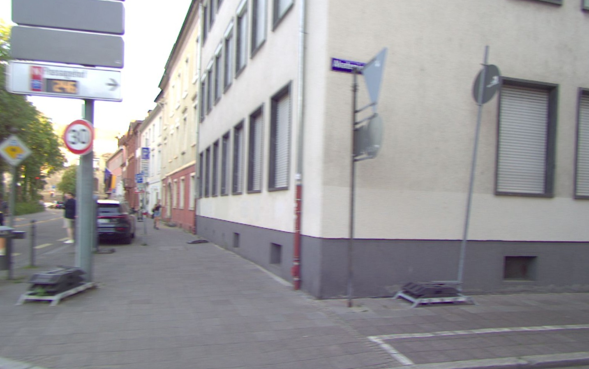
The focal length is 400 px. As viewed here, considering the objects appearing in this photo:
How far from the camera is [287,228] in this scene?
785 centimetres

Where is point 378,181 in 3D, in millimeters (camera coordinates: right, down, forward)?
(1397, -39, 6849)

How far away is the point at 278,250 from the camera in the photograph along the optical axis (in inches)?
348

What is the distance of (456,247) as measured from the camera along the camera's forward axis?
23.7 ft

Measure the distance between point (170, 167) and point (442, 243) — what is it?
79.8 feet

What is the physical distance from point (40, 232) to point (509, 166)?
1791cm

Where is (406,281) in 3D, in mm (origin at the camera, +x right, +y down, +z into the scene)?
(1836, 1530, 6670)

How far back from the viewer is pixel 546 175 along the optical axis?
794 cm

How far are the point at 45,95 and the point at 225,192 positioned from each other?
22.5 ft

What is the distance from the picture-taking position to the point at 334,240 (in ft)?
21.5

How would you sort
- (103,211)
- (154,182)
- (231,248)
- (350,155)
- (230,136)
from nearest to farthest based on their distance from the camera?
(350,155) → (231,248) → (230,136) → (103,211) → (154,182)

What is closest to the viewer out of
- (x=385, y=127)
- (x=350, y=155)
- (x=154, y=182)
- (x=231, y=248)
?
(x=350, y=155)

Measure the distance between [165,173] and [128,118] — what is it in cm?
3104

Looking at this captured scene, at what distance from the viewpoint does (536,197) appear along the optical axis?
7.78 m

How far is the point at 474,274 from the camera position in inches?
289

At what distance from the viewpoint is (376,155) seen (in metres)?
6.80

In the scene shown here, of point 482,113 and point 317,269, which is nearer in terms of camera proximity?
point 317,269

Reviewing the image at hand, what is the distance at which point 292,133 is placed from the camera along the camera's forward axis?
310 inches

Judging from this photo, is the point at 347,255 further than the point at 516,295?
No

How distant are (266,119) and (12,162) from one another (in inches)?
200

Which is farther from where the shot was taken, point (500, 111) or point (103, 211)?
point (103, 211)

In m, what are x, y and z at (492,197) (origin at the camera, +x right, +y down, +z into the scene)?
(3.58, 0.24, 7.50)

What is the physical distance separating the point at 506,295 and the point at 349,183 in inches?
130
